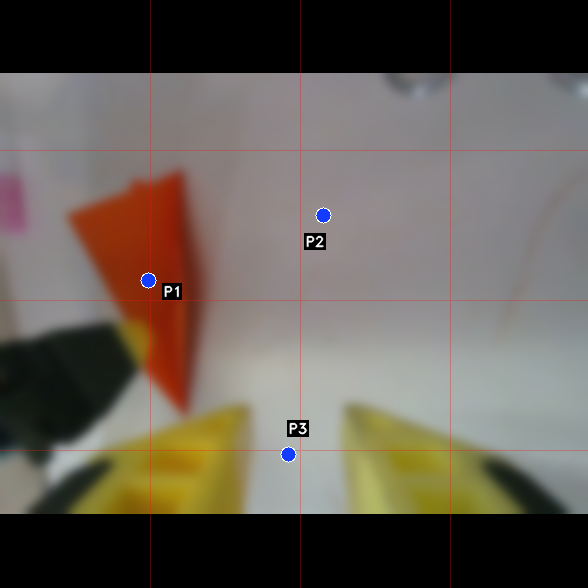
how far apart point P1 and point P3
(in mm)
170 mm
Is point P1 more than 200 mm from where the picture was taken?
Yes
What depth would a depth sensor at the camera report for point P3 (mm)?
251 mm
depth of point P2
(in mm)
206 mm
